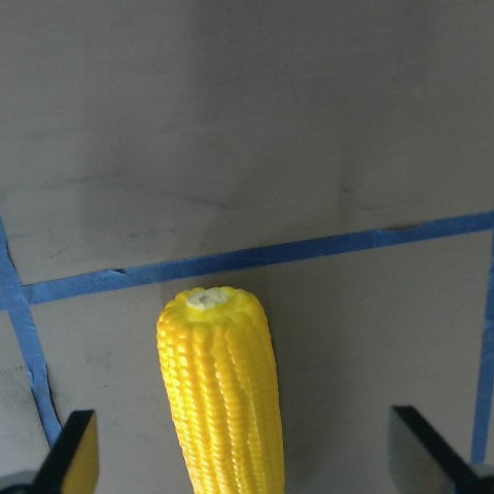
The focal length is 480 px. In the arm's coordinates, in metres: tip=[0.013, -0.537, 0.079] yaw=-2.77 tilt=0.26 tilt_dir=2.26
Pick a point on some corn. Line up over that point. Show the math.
Corn: pixel (217, 365)
Going straight down, the gripper lands at: (224, 358)
Error right in the picture ≈ -0.002 m
Error up in the picture ≈ -0.003 m
Picture right, in the arm's axes = (cos(yaw), sin(yaw)) = (cos(-2.77), sin(-2.77)) = (-0.932, -0.363)
Picture up, in the arm's axes = (-sin(yaw), cos(yaw)) = (0.363, -0.932)
Move = error right × picture right + error up × picture up = -0.002 × (-0.932, -0.363) + (-0.003) × (0.363, -0.932) = (0.001, 0.004) m
New position = tip + move = (0.013, -0.537) + (0.001, 0.004) = (0.014, -0.533) m
Length of the move = √(0.001² + 0.004²) = 0.004 m
Already lined up (within 0.02 m)? 0.004 < 0.02, so yes
